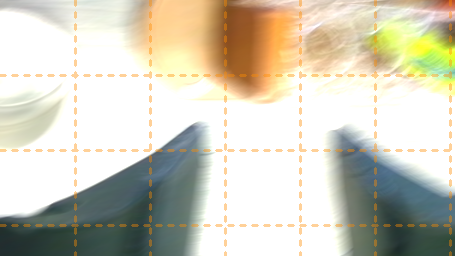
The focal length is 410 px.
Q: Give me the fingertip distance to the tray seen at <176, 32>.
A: 17.5 centimetres
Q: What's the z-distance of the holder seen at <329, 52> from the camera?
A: 28.3 centimetres
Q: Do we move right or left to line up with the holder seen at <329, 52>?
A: right
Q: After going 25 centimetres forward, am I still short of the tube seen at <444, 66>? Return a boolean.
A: false
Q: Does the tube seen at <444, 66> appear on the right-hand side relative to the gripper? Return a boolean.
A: true
